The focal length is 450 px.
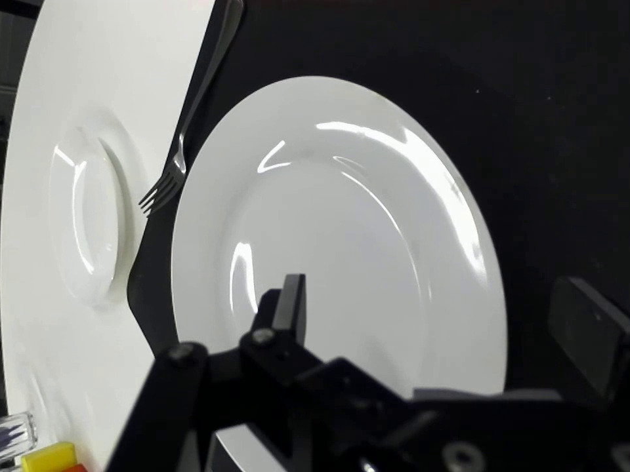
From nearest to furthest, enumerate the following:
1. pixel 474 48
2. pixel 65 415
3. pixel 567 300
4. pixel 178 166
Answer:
pixel 567 300 < pixel 474 48 < pixel 178 166 < pixel 65 415

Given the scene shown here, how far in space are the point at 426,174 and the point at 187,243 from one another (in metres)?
0.190

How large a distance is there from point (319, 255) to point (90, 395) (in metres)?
0.442

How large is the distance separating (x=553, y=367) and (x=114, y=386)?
461 millimetres

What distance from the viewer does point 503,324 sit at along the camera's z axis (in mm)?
172

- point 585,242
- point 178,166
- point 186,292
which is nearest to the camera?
point 585,242

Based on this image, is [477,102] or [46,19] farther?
[46,19]

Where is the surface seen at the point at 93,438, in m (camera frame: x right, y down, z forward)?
(-0.265, 0.244, 0.556)

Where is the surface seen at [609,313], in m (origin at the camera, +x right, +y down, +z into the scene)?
(0.080, 0.021, 0.118)

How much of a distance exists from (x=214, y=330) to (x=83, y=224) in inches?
11.25

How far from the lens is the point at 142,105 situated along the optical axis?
0.409 metres

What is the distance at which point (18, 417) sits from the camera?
760 mm

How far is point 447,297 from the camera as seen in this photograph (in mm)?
196

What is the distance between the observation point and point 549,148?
0.578 ft

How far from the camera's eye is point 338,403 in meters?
0.087

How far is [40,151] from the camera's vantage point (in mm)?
618

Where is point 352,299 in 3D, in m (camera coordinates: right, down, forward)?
(0.020, 0.034, 0.243)

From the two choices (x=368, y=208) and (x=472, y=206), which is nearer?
(x=472, y=206)

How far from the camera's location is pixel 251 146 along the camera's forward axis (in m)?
0.278

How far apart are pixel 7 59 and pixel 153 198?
12.613 ft

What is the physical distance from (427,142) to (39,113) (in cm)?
60.0

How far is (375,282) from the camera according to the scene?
230 millimetres
